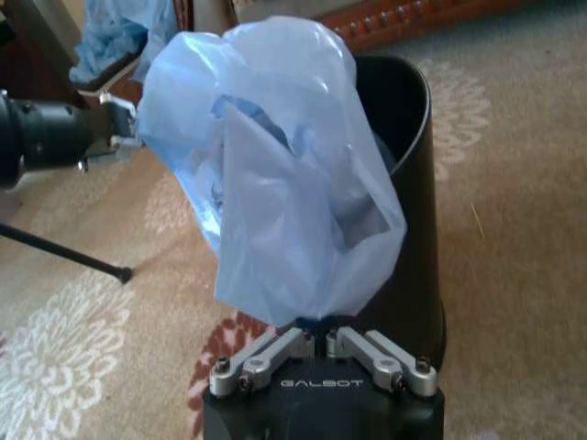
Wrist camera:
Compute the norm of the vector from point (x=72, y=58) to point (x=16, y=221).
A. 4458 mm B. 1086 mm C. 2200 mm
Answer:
B. 1086 mm
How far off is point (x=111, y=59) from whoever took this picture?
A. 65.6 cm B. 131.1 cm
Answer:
B. 131.1 cm
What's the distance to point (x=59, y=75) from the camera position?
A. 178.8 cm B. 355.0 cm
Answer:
A. 178.8 cm
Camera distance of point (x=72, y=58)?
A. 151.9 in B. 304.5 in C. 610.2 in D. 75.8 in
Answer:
D. 75.8 in
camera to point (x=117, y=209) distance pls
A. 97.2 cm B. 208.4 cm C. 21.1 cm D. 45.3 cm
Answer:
A. 97.2 cm
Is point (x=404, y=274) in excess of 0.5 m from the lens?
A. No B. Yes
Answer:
A. No
